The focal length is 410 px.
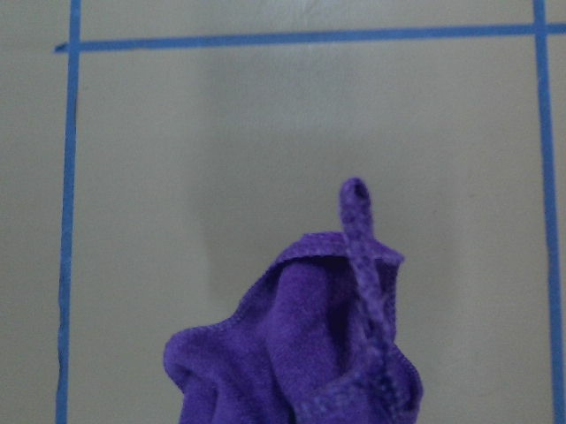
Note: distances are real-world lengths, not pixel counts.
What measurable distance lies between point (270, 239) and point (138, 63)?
0.19 meters

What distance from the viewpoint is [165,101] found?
13.93 inches

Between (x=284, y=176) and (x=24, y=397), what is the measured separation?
11.30 inches

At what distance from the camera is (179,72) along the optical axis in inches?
13.97

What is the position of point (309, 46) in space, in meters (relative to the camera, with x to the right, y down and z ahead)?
(0.021, -0.141, 0.351)

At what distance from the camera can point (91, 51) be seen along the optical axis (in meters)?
0.36

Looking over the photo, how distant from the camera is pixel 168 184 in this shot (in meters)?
0.35

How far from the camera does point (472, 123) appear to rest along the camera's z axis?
34.0 centimetres

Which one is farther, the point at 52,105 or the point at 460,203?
the point at 52,105

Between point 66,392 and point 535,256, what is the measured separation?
1.319 feet

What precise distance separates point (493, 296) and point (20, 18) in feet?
1.56

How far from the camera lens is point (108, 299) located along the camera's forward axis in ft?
1.13

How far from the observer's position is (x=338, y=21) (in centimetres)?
35.1

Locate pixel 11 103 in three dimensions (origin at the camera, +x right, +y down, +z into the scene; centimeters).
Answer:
(-24.1, -9.5, 36.0)

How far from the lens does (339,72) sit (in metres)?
0.35

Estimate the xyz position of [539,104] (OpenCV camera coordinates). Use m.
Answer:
(0.212, -0.088, 0.339)

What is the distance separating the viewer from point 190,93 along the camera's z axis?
1.158ft

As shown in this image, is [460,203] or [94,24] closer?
[460,203]

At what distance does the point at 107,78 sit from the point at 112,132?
0.05m

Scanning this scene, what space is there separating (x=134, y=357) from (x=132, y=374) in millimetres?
14
